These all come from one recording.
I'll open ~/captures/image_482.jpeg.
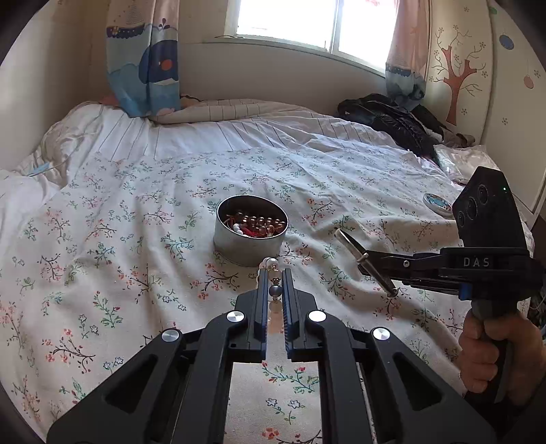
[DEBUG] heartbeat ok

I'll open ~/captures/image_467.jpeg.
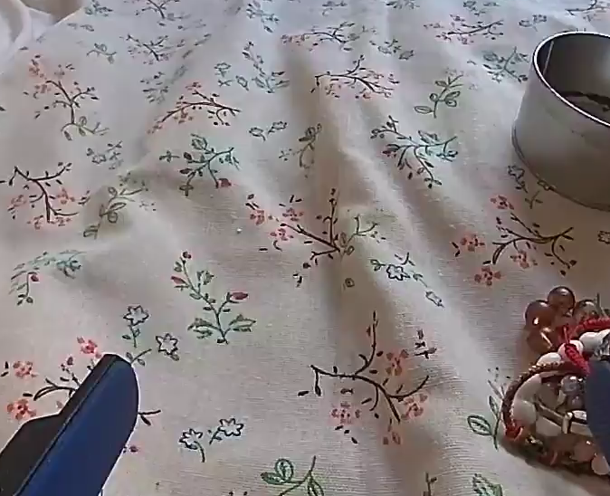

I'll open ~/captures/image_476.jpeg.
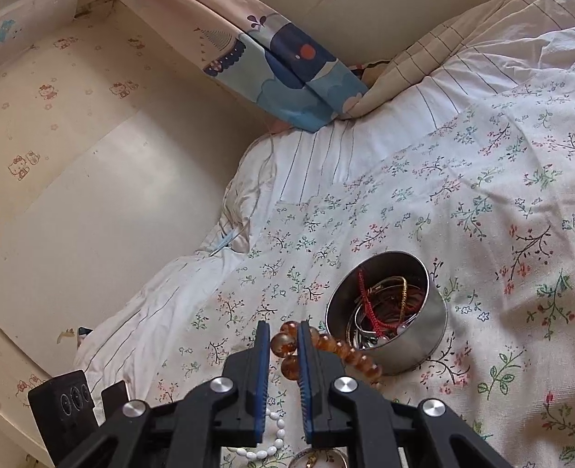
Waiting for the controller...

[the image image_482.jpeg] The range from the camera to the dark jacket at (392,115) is 86.3 cm.
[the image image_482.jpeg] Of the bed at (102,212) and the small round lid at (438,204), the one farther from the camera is the small round lid.
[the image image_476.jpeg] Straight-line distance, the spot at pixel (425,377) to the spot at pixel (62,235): 96.0 cm.
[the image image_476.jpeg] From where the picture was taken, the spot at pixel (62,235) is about 68.1 cm away.
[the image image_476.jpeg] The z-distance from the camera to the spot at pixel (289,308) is 41.2 cm.
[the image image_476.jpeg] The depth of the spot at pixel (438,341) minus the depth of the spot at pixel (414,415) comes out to 13.0 cm.
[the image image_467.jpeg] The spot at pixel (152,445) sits 19.3 cm from the camera.
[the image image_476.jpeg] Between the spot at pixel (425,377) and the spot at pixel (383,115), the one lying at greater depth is the spot at pixel (383,115).
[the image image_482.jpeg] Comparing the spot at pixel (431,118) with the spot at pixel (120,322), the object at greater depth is the spot at pixel (431,118).
